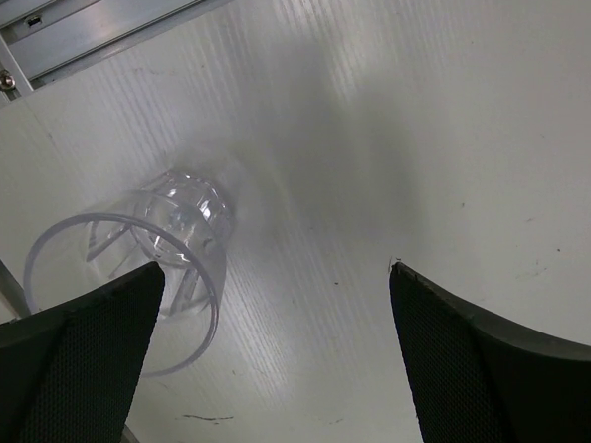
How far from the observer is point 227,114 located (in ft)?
0.724

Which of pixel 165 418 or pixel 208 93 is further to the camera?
pixel 165 418

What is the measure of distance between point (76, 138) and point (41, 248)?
83mm

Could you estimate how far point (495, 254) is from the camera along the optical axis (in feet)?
0.820

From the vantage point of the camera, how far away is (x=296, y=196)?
23.9 centimetres

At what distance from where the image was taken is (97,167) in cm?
23.4

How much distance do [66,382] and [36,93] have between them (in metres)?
0.197

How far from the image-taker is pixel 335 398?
302mm

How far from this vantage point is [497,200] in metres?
0.236

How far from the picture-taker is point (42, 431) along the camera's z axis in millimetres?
76

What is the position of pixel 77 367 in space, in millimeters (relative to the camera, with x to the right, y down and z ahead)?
(-50, 34, 88)

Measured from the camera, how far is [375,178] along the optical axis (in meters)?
0.233

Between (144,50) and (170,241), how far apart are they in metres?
0.114

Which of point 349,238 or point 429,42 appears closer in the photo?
point 429,42

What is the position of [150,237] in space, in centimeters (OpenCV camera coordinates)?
(-9.4, 1.0, 25.1)

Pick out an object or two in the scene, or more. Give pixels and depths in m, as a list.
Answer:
- aluminium rail (101, 26): 0.204 m

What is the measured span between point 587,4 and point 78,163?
11.30 inches

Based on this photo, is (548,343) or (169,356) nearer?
(548,343)
